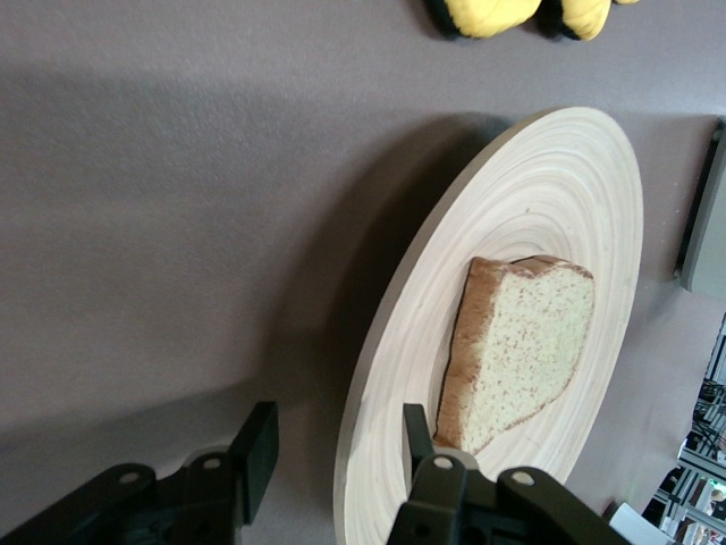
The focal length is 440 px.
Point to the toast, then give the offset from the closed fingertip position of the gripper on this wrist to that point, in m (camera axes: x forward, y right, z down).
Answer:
[521, 346], offset (0.092, 0.100, -0.022)

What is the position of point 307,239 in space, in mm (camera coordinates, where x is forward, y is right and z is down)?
(175, -23, -15)

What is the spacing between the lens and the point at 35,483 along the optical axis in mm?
130

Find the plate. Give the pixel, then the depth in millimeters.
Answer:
(509,192), 213 millimeters

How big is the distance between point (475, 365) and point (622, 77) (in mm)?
269

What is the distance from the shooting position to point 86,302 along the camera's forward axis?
127 mm

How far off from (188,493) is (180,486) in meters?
0.012

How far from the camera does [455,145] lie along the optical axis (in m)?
0.222

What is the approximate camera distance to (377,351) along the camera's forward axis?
0.159 metres

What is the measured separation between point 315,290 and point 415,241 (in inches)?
1.86

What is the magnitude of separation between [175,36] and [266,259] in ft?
0.248

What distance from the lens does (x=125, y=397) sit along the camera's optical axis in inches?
5.57

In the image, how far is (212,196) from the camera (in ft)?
0.475

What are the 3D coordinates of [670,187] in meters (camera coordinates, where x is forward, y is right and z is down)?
(0.504, 0.352, -0.103)

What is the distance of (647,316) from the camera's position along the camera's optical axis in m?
0.582

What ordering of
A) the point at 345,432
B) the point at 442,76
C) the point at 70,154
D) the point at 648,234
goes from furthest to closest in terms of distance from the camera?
the point at 648,234
the point at 442,76
the point at 345,432
the point at 70,154

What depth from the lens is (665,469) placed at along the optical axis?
111.8cm

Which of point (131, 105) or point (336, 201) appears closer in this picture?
point (131, 105)

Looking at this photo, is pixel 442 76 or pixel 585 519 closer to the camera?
pixel 585 519
